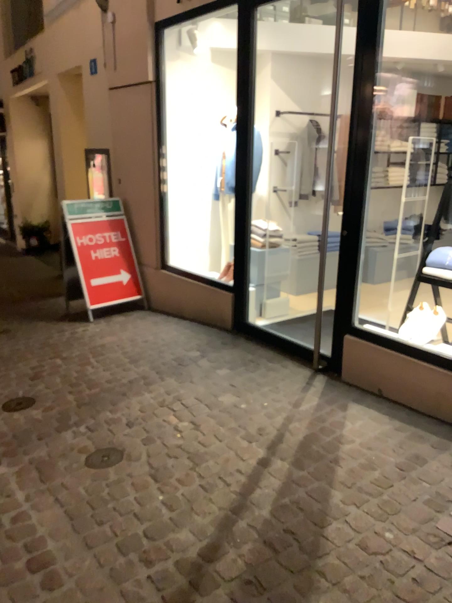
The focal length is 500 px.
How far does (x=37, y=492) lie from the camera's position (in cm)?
227

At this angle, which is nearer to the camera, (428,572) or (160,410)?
(428,572)

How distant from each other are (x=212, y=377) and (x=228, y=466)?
1.07 m

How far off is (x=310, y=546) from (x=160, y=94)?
3.99 metres

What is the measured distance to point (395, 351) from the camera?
2984 millimetres

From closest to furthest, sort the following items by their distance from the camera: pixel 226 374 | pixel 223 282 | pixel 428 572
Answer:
1. pixel 428 572
2. pixel 226 374
3. pixel 223 282

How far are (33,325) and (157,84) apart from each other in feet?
8.27

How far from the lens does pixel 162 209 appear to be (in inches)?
192

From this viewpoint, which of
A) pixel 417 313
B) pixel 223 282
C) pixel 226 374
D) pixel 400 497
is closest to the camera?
pixel 400 497

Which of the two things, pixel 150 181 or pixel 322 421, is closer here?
pixel 322 421

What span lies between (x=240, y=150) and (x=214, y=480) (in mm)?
2464

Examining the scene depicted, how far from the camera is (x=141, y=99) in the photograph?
4.85 m

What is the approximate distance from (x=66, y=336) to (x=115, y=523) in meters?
2.59

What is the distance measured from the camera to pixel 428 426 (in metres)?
2.71

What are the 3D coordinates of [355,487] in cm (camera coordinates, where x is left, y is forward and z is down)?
(-57, 222, 85)

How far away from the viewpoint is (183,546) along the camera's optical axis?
190 cm

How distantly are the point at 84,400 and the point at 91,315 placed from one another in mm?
1942

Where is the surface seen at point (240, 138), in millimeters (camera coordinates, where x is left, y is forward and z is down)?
(-113, 3771, -1164)

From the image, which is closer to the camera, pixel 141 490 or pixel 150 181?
pixel 141 490

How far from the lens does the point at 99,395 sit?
322cm

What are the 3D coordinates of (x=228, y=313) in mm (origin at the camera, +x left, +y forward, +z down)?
(-28, 4277, 156)

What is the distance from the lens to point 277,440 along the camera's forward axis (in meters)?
2.62

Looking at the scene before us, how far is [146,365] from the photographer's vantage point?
3.68 m
